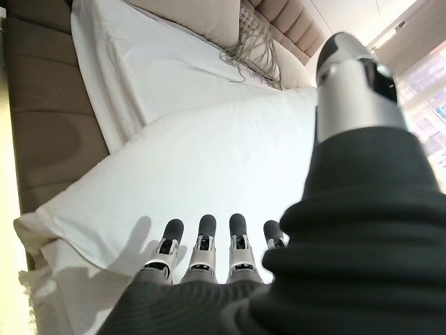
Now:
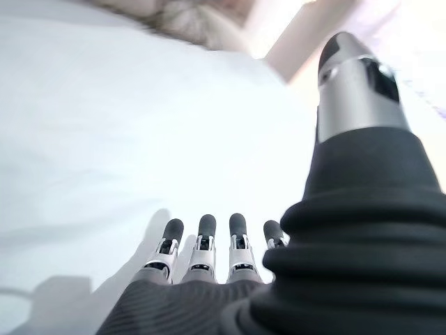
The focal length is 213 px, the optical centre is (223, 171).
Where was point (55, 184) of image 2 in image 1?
[185, 158]
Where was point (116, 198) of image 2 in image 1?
[214, 175]
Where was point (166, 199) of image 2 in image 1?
[240, 184]
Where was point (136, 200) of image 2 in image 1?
[223, 179]
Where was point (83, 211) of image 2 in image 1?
[197, 177]
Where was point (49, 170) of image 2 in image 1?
[183, 149]
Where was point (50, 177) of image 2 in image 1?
[183, 153]
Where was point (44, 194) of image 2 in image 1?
[180, 162]
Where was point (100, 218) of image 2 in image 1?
[205, 184]
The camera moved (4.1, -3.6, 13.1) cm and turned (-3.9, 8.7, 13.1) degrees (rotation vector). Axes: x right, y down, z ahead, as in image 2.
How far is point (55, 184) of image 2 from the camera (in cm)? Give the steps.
In image 1: (185, 158)
Lens distortion: small
Without the rotation = (185, 158) rotated by (3.9, -8.7, -13.1) degrees = (147, 156)
Shift in x = 147 - 55 = 92 px
Pixels from centre = 147 - 223 = -76 px
Depth = (focal length * move right - pixels from centre * move ahead) / shift = (213 * 4.1 - (-76) * 13.1) / 92 = (873.3 - (-995.6)) / 92 = 1868.9 / 92 = 20.3 cm
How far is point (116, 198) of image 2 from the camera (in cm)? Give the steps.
In image 1: (214, 175)
Lens distortion: small
Without the rotation = (214, 175) rotated by (3.9, -8.7, -13.1) degrees = (181, 166)
Shift in x = 181 - 116 = 65 px
Pixels from centre = 181 - 223 = -42 px
Depth = (focal length * move right - pixels from centre * move ahead) / shift = (213 * 4.1 - (-42) * 13.1) / 65 = (873.3 - (-550.2)) / 65 = 1423.5 / 65 = 21.9 cm
